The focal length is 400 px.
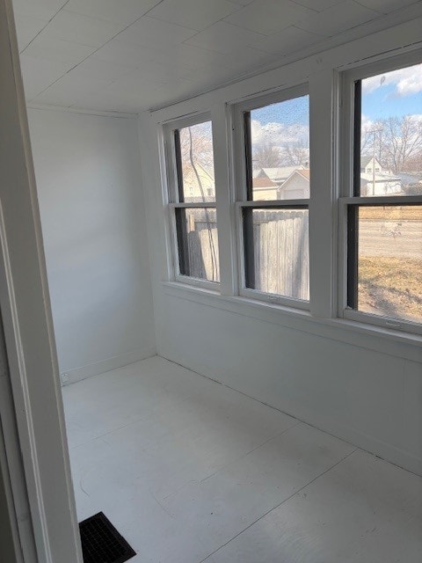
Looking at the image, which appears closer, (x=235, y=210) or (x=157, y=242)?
(x=235, y=210)

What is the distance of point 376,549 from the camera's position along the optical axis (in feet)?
5.78

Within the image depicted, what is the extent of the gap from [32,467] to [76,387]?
9.60 feet

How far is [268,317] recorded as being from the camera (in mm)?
2877

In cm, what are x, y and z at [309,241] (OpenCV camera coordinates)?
(62, -25, 257)

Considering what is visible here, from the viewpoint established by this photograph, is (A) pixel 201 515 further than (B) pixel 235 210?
No

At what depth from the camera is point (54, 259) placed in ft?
11.2

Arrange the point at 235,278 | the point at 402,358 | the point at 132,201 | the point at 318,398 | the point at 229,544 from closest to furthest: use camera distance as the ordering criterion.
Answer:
the point at 229,544 → the point at 402,358 → the point at 318,398 → the point at 235,278 → the point at 132,201

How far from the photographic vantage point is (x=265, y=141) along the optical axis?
9.17 feet

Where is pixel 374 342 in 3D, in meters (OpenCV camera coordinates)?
(0.92, 0.34, 2.28)

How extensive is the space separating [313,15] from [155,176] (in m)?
2.11

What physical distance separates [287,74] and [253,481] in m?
2.38

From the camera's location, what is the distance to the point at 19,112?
0.71 meters

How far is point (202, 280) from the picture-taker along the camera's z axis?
11.7ft

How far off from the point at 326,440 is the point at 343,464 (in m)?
0.23

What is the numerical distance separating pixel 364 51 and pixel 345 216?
2.79 ft

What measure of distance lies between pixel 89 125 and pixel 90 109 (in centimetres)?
13

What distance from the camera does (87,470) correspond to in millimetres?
2412

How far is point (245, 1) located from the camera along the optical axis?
5.49 ft

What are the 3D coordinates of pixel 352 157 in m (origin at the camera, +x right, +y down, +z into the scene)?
(0.81, -0.71, 2.31)

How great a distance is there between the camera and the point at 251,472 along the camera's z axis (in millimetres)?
2303

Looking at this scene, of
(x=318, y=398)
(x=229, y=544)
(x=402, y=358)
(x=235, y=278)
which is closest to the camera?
(x=229, y=544)
